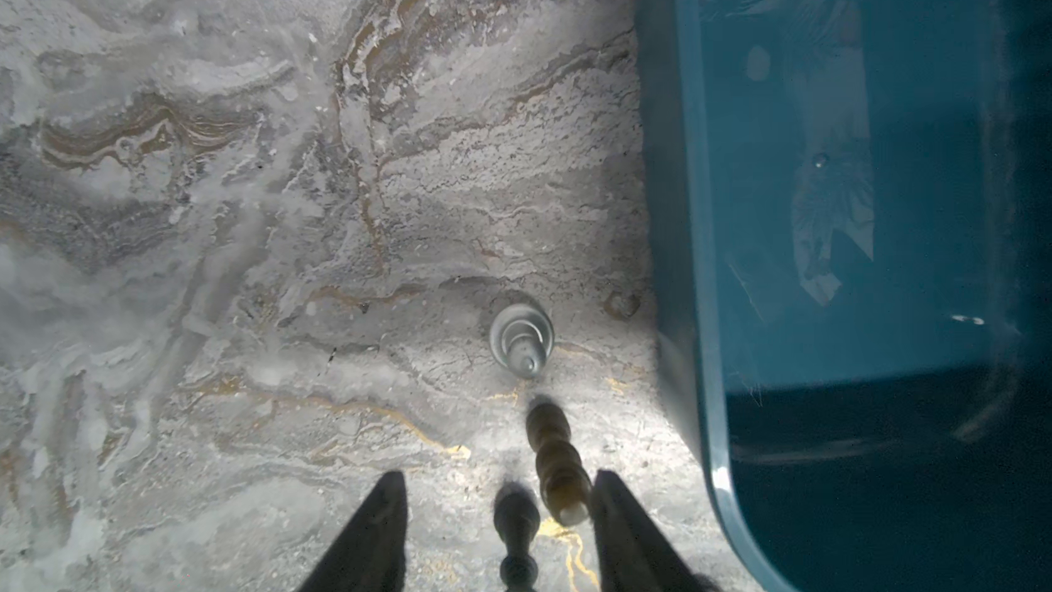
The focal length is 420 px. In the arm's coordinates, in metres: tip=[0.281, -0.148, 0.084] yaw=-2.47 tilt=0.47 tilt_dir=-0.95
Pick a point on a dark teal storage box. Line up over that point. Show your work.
Dark teal storage box: at (878, 61)
Where the gripper would land: (499, 394)
Error right in the picture: about 0.146 m
Error up in the picture: about 0.120 m
Picture right, in the arm's axes = (cos(yaw), sin(yaw)) = (cos(-2.47), sin(-2.47)) = (-0.783, -0.622)
Picture up, in the arm's axes = (-sin(yaw), cos(yaw)) = (0.622, -0.783)
Move = error right * picture right + error up * picture up = 0.146 * (-0.783, -0.622) + 0.120 * (0.622, -0.783) = (-0.040, -0.185) m
New position = tip + move = (0.281, -0.148) + (-0.040, -0.185) = (0.241, -0.333) m
Length of the move = sqrt((-0.040)^2 + (-0.185)^2) = 0.189 m
Already lined up (within 0.02 m)? 0.189 >= 0.02, so no
